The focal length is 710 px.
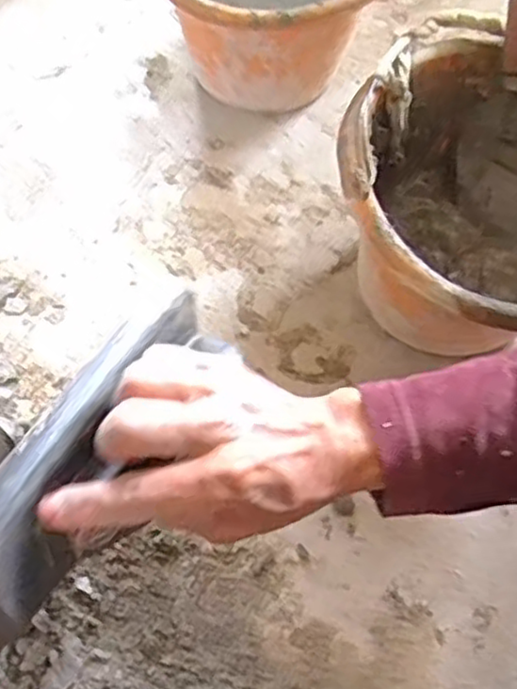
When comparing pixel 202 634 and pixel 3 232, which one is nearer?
pixel 202 634

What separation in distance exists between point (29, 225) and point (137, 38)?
0.268 metres

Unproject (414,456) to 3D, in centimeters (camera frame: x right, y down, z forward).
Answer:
(7.7, 5.6, 36.1)

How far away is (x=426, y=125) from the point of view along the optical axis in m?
0.634

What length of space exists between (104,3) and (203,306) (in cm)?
41.7

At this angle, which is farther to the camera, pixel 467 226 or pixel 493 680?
pixel 467 226

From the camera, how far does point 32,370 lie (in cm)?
63.0

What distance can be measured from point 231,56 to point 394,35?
0.244 meters

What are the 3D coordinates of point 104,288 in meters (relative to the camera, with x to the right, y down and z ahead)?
(-0.150, -0.054, 0.670)

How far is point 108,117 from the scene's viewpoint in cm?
75.6

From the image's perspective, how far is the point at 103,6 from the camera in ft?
2.686

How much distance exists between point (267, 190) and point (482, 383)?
16.25 inches

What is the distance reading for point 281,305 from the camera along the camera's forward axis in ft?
2.203

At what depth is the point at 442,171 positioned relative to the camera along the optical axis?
65.0 centimetres

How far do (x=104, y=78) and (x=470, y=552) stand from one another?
607 mm

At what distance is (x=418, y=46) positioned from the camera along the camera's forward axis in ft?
1.887

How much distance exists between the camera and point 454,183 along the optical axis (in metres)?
0.650

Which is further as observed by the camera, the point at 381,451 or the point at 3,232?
the point at 3,232

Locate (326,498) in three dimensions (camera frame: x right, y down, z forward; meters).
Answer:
(0.033, 0.077, 0.355)

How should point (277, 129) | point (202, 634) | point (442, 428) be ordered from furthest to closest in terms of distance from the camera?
point (277, 129), point (202, 634), point (442, 428)

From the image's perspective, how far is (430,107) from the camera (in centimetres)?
62.3

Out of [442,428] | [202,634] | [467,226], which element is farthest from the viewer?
[467,226]
